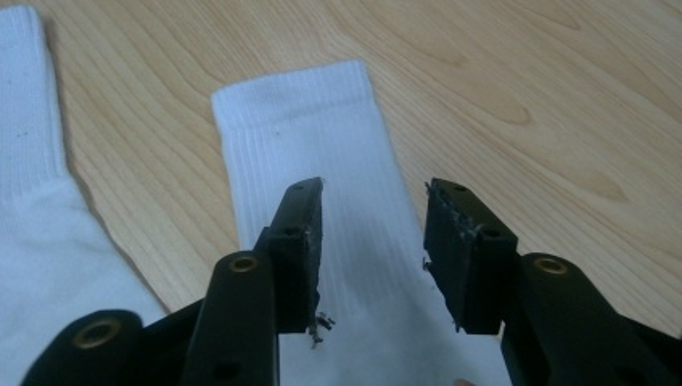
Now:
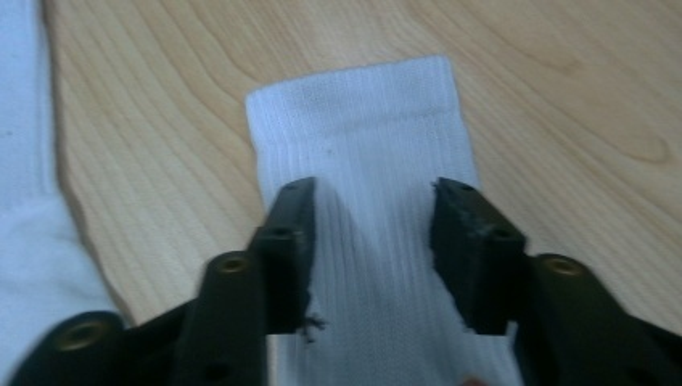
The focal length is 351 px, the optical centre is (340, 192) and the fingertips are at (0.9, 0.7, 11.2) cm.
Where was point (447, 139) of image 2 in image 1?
[366, 119]
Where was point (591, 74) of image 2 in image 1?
[474, 66]
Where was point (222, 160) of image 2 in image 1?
[201, 143]
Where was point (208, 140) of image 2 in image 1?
[189, 130]
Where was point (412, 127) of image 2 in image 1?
[339, 112]
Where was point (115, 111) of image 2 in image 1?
[111, 113]
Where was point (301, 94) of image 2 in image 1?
[254, 91]
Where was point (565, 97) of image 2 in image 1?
[456, 82]
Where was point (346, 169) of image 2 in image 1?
[291, 147]
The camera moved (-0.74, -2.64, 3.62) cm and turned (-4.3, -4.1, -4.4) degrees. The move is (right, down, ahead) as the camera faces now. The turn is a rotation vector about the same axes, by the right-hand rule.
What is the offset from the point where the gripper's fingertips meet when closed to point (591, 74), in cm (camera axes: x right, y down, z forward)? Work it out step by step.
In image 1: (474, 66)
Lens distortion: small
With the camera's turn undone = (474, 66) rotated by (4.3, 4.1, 4.4) degrees = (519, 43)
Shift in x = 519 - 591 = -72 px
Pixels from centre = 519 - 340 = 179 px
Depth = (focal length · move right - pixels from centre · move ahead) / shift = (351 · (-0.74) - 179 · 3.62) / (-72) = (-259.74 - 647.98) / (-72) = -907.72 / (-72) = 12.6 cm
Right of the camera = (x - centre x) · depth / focal length = (591 - 340) · 12.6 / 351 = 9.0 cm
Down from the camera = (y - centre y) · depth / focal length = (74 - 192) · 12.6 / 351 = -4.2 cm
Offset = (right, down, depth) - fingertips = (9.0, -4.2, 12.6) - (0.9, 0.7, 11.2) = (8.1, -4.9, 1.4) cm
Between the fingers? no
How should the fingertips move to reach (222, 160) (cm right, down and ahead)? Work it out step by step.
In image 1: (201, 143)
Lens distortion: small
With the camera's turn undone = (201, 143) rotated by (4.3, 4.1, 4.4) degrees = (233, 108)
Shift in y = 108 - 160 = -52 px
Pixels from centre = 108 - 192 = -84 px
Depth = (focal length · move down - pixels from centre · move ahead) / shift = (351 · (-2.64) - (-84) · 3.62) / (-52) = (-926.64 - (-304.08)) / (-52) = -622.56 / (-52) = 12.0 cm
Right of the camera = (x - centre x) · depth / focal length = (222 - 340) · 12.0 / 351 = -4.0 cm
Down from the camera = (y - centre y) · depth / focal length = (160 - 192) · 12.0 / 351 = -1.1 cm
Offset = (right, down, depth) - fingertips = (-4.0, -1.1, 12.0) - (0.9, 0.7, 11.2) = (-4.9, -1.8, 0.8) cm
Between the fingers? maybe
